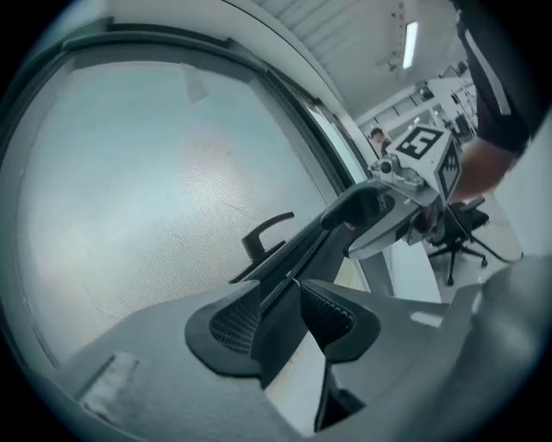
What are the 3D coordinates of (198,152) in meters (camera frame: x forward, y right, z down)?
(0.207, -0.148, -0.123)

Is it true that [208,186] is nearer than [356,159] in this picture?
Yes

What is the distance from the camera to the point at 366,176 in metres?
1.64

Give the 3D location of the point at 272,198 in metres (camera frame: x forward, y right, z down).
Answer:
(0.290, -0.013, -0.042)

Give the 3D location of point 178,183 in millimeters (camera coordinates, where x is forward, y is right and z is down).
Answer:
(170, -153, -53)

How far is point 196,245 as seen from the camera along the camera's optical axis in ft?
0.53

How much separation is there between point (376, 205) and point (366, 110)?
4358 mm

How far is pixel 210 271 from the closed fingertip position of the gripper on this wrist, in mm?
115

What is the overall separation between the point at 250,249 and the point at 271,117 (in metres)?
0.53

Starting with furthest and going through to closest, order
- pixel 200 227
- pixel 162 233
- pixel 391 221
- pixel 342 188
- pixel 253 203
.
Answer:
pixel 342 188 > pixel 253 203 > pixel 200 227 > pixel 162 233 > pixel 391 221

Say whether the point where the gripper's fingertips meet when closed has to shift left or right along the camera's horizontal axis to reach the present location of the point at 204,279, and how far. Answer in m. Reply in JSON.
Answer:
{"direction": "left", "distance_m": 0.106}

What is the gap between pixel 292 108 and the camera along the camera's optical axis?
17.33 inches

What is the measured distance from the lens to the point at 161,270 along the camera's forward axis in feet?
0.40

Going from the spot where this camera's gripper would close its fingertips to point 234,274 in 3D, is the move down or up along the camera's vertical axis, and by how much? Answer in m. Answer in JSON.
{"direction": "down", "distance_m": 0.031}

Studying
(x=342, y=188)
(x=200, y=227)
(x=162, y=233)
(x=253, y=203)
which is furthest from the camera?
(x=342, y=188)

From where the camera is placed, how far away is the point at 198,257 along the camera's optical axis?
0.16 m

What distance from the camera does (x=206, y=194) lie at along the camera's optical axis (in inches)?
7.70

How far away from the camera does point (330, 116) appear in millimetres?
1601

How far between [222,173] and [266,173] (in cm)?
11.5

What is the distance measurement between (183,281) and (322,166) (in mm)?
503

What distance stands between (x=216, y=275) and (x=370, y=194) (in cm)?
25.1

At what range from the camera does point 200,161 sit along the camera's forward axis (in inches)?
8.06

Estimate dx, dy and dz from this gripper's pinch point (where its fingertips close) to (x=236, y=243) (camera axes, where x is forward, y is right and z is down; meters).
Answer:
(0.091, -0.074, -0.011)

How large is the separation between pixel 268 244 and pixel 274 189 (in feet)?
0.45

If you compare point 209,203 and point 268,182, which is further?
point 268,182

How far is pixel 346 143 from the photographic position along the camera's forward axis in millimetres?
1621

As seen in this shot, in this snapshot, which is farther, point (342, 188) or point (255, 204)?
point (342, 188)
